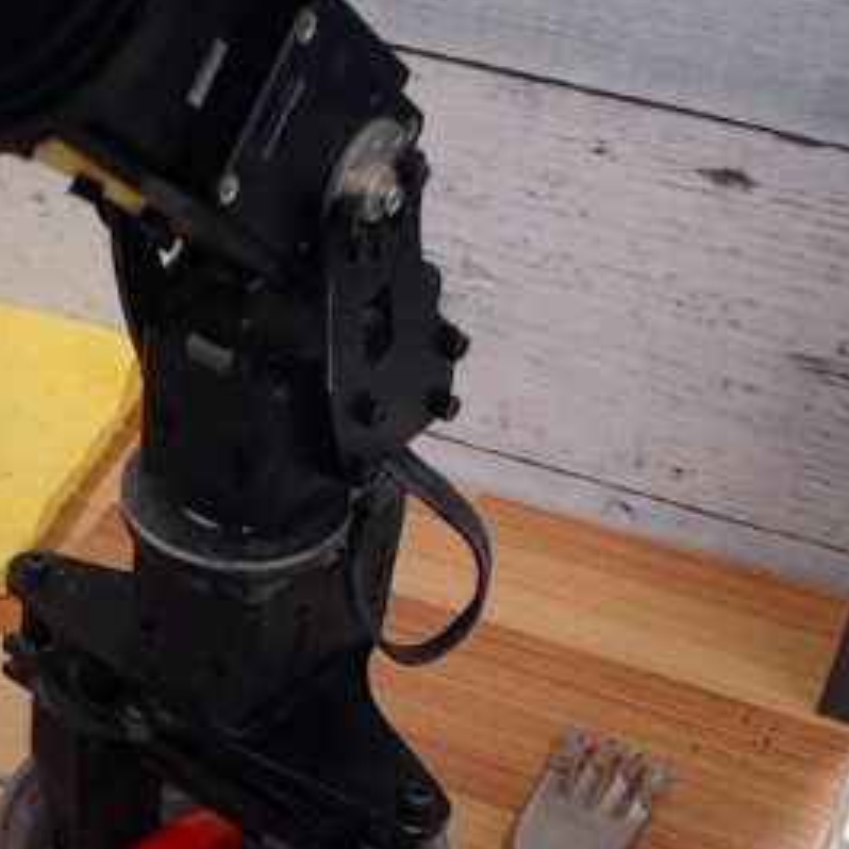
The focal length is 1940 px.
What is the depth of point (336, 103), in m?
0.26
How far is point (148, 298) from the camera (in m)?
0.32
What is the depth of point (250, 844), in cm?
35.8
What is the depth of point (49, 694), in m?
0.38
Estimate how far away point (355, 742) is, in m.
0.35
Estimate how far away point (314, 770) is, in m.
0.35
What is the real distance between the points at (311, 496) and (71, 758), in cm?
8.6
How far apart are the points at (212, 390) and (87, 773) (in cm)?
10.5
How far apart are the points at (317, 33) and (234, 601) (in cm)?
10.7
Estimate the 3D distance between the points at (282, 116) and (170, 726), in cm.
13.3
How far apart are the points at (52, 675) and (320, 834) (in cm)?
6.5
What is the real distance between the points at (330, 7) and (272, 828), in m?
0.16
